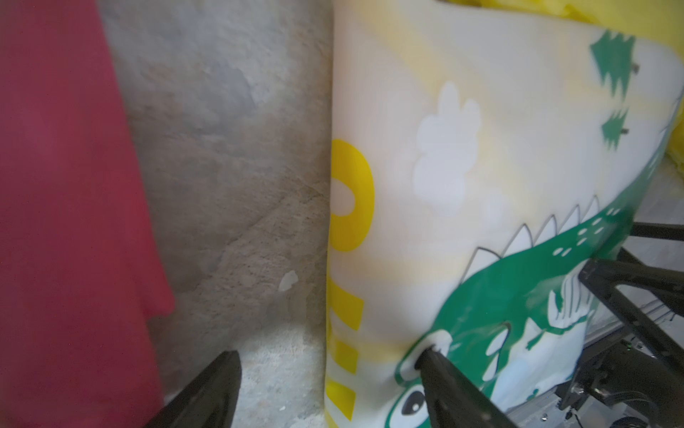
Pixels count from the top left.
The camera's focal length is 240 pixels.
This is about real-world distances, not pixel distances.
The point at column 362, row 252 and the point at column 237, row 342 sit about 6.4 cm from each other.
The point at column 362, row 252 has a depth from the camera of 8.0 cm.
Seen from the camera, the point at column 170, row 98 lies at a depth of 6.8 cm.
